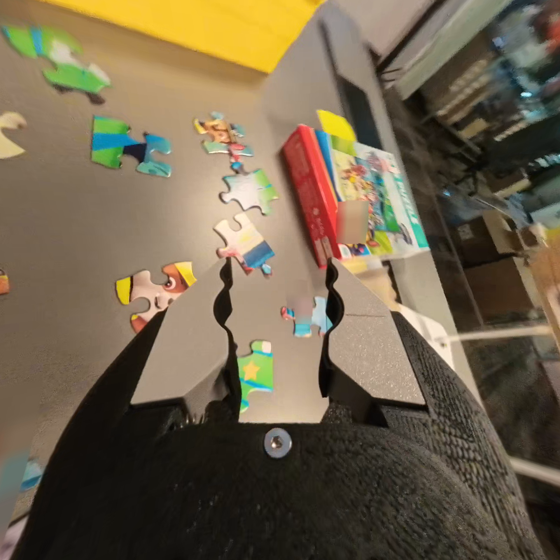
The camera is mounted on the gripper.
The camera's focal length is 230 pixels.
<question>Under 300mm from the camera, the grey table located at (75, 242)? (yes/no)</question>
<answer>yes</answer>
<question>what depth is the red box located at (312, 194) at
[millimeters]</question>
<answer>288mm</answer>
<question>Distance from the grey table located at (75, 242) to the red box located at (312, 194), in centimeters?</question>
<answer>23.5cm</answer>
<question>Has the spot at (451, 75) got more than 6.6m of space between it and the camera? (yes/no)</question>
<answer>no</answer>
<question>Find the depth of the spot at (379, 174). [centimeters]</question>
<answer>36.5cm</answer>
